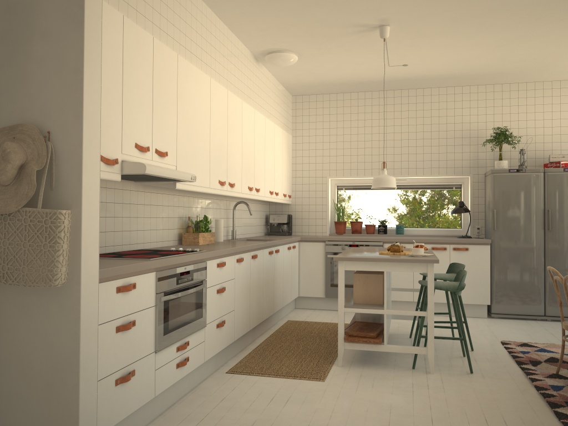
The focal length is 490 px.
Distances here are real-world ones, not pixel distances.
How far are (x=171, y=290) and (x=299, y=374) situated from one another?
133cm

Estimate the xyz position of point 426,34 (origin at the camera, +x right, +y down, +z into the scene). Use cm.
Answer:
(133, -164, 461)

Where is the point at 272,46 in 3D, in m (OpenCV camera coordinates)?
(-0.12, -1.64, 4.96)

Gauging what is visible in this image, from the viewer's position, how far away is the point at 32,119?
6.90ft

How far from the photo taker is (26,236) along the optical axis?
79.4 inches

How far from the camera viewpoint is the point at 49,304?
2.06 m

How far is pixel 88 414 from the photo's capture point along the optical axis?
2076 mm

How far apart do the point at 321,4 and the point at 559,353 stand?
3587mm

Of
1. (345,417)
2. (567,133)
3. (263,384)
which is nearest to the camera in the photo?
(345,417)

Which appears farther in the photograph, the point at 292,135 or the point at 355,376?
the point at 292,135

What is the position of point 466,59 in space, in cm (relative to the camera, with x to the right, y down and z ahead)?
(197, -162, 532)

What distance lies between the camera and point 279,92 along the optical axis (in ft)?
20.7

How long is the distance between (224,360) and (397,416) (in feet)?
5.00

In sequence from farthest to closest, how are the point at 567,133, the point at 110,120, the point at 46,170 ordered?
1. the point at 567,133
2. the point at 110,120
3. the point at 46,170

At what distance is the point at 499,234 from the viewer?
576 cm

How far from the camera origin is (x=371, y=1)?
12.9 feet

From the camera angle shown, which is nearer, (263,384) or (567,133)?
(263,384)

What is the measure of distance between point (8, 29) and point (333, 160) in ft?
16.4

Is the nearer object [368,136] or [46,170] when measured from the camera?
[46,170]

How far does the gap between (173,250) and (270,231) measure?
3483 mm

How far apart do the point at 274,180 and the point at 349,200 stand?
1.36 metres

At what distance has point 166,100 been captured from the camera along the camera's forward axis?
10.9ft

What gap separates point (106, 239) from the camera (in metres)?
3.23
